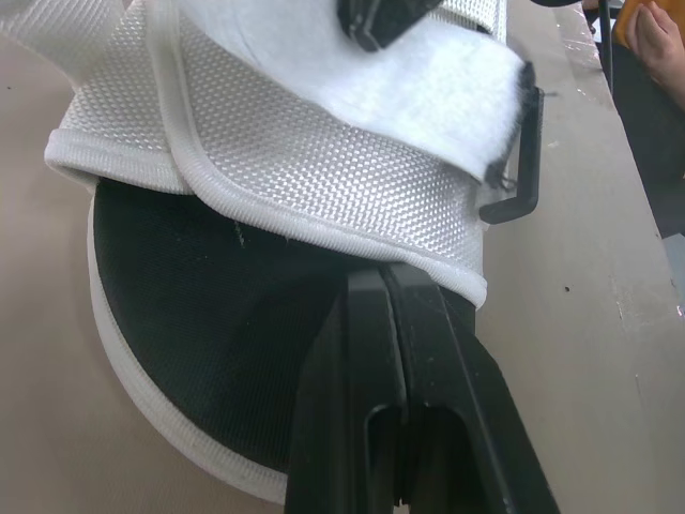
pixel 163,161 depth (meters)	0.091
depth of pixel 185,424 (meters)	0.084
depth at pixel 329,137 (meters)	0.093
